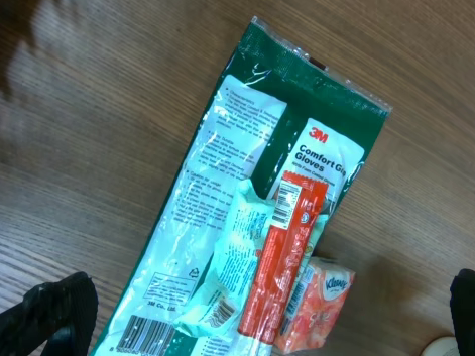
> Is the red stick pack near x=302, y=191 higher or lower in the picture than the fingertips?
In the picture, the red stick pack near x=302, y=191 appears higher than the fingertips.
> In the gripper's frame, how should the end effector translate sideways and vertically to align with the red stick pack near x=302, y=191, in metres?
You'd move 0.015 metres to the right and 0.039 metres down.
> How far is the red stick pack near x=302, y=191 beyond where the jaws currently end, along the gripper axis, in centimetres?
Roughly 13.1 centimetres ahead of the tips.
